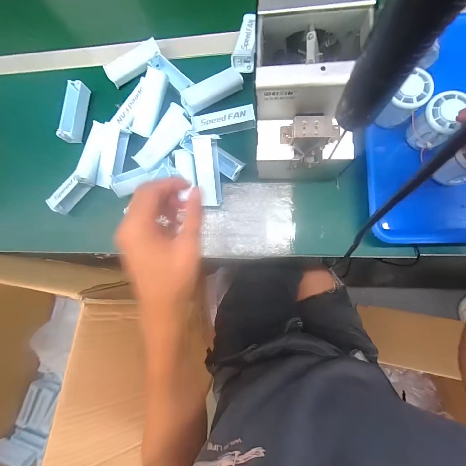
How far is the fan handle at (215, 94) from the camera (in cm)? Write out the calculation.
Edge pixels: (182, 106), (241, 74)
Physical span ≈ 10.4 cm
Span in the image = √((241 - 182)² + (106 - 74)²) = 67 px
Focal length ≈ 250 px
Distance = focal length × physical span / span in the image = 250 × 10.4 / 67 = 38.8 cm
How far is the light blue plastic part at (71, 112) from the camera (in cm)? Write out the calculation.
Edge pixels: (79, 80), (67, 143)
Physical span ≈ 11.2 cm
Span in the image = √((79 - 67)² + (143 - 80)²) = 64 px
Distance = focal length × physical span / span in the image = 250 × 11.2 / 64 = 43.8 cm
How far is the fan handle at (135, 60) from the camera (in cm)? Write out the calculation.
Edge pixels: (108, 78), (159, 47)
Physical span ≈ 10.5 cm
Span in the image = √((159 - 108)² + (78 - 47)²) = 60 px
Distance = focal length × physical span / span in the image = 250 × 10.5 / 60 = 43.8 cm
